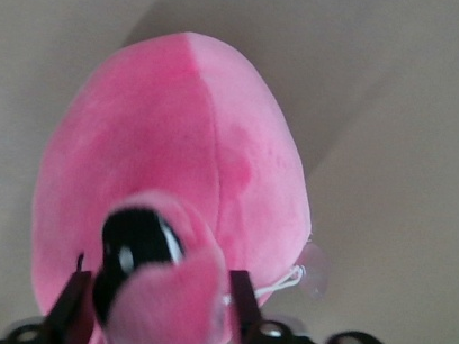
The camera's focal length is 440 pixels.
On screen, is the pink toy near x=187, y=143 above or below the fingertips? Above
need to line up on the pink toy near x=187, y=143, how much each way Right 1.0 centimeters; up 5.4 centimeters
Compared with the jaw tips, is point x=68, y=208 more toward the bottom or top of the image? Top
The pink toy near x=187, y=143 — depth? 17.4 centimeters
